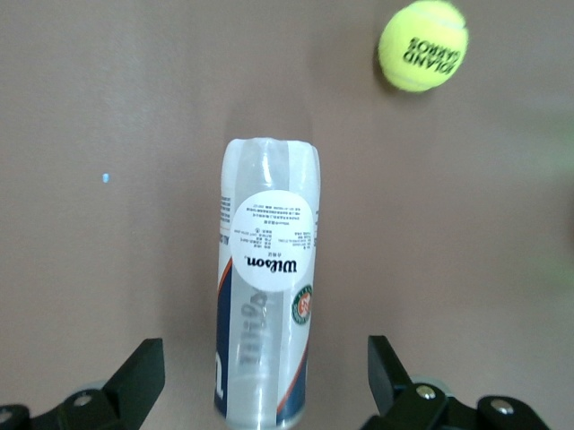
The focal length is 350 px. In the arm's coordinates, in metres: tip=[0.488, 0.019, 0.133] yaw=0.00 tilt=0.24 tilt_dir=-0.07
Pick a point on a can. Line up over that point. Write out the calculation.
Can: at (270, 175)
Spot straight below the gripper: (245, 289)
Offset right in the image: about 0.018 m
Offset up in the image: about 0.077 m
Image right, in the arm's axes = (cos(yaw), sin(yaw)) = (cos(0.00), sin(0.00)) = (1.000, 0.000)
Image up, in the arm's axes = (-sin(yaw), cos(yaw)) = (0.000, 1.000)
Move = offset right * image right + offset up * image up = 0.018 * (1.000, 0.000) + 0.077 * (0.000, 1.000) = (0.018, 0.077) m
Goal = tip + move = (0.488, 0.019) + (0.018, 0.077) = (0.506, 0.096) m
Length of the move = sqrt(0.018^2 + 0.077^2) = 0.079 m
Lined up already (within 0.02 m)? 0.079 >= 0.02, so no
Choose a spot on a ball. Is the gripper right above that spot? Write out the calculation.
Ball: at (423, 42)
Spot straight below the gripper: (245, 289)
Offset right in the image: about 0.140 m
Offset up in the image: about 0.176 m
Image right, in the arm's axes = (cos(yaw), sin(yaw)) = (cos(0.00), sin(0.00)) = (1.000, 0.000)
Image up, in the arm's axes = (-sin(yaw), cos(yaw)) = (0.000, 1.000)
Move = offset right * image right + offset up * image up = 0.140 * (1.000, 0.000) + 0.176 * (0.000, 1.000) = (0.140, 0.176) m
Goal = tip + move = (0.488, 0.019) + (0.140, 0.176) = (0.628, 0.195) m
Length of the move = sqrt(0.140^2 + 0.176^2) = 0.225 m
Lined up (within 0.02 m)? 0.225 >= 0.02, so no
